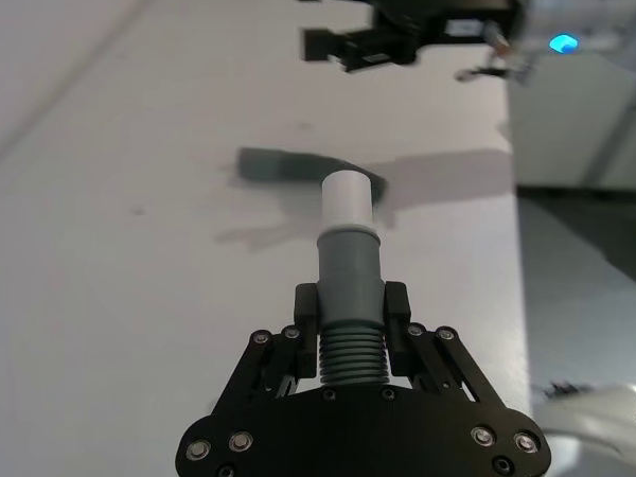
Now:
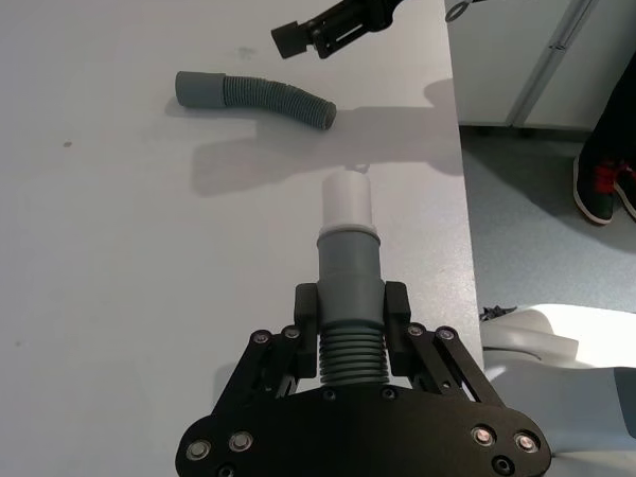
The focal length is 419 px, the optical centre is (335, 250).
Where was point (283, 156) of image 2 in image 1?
hidden
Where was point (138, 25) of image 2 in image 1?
[213, 105]
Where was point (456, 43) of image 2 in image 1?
[524, 108]
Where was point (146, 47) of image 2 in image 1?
[218, 123]
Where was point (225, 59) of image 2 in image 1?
[286, 134]
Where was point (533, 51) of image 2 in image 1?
[608, 113]
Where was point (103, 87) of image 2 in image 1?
[176, 160]
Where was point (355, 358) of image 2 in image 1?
moved
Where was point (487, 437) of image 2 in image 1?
on the gripper
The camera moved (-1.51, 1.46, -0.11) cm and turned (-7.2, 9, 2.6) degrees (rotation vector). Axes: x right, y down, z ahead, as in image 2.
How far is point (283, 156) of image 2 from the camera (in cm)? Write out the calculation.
In image 1: hidden, so can't triangulate
Depth: about 32.6 cm
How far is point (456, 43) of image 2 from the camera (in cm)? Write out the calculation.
In image 1: (524, 108)
Lens distortion: small
With the camera's turn undone = (524, 108) rotated by (7.2, -9, -2.6) degrees = (449, 49)
Shift in x = 449 - 456 = -7 px, too small to triangulate
Depth: about 101.0 cm
